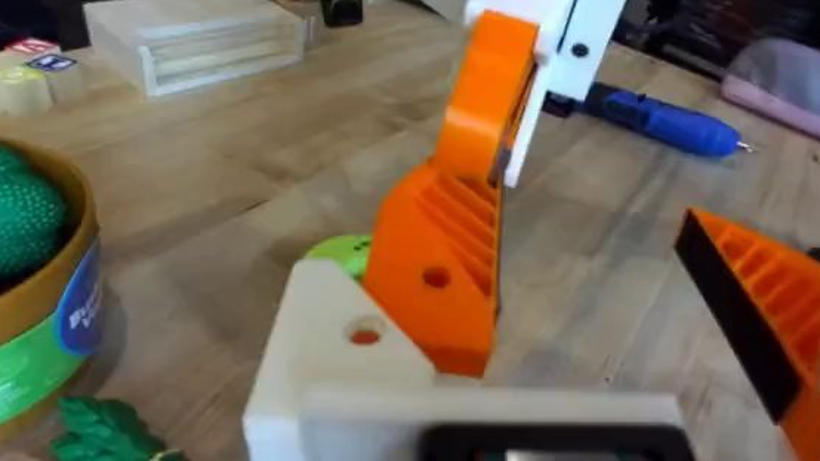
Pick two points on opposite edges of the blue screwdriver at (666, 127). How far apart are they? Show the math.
Real size: about 4.5 cm
Edges: (662, 142), (674, 105)
Size in the image = sqrt((674 - 662)^2 + (142 - 105)^2) = 39 px
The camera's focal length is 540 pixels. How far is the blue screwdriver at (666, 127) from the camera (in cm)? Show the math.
Distance from the camera = focal length * real size / size in the image = 540 * 4.5 / 39 = 62.3 cm
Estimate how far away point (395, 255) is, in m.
0.138
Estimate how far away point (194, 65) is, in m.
0.572
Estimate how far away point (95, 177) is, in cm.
43.3
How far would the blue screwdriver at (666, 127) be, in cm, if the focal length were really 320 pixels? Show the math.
Distance from the camera = focal length * real size / size in the image = 320 * 4.5 / 39 = 36.9 cm
